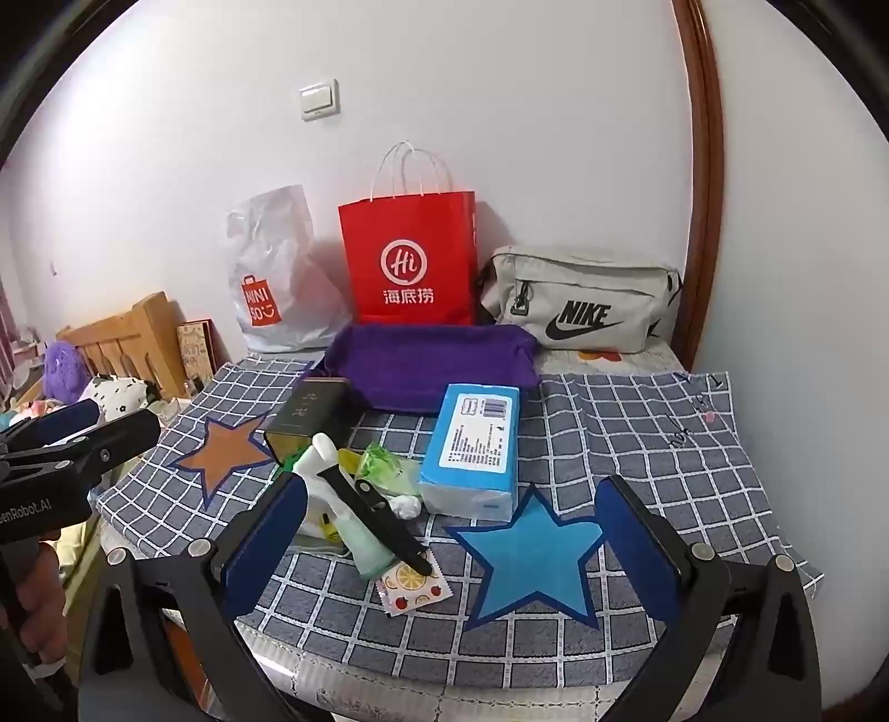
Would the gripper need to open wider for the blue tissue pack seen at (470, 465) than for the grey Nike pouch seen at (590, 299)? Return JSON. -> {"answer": "no"}
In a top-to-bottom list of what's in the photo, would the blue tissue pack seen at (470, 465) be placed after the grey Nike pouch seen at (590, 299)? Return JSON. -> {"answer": "yes"}
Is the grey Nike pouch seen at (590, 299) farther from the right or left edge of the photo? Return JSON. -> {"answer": "left"}
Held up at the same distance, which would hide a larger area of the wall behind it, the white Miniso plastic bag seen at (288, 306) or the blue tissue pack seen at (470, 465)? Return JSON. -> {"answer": "the white Miniso plastic bag"}
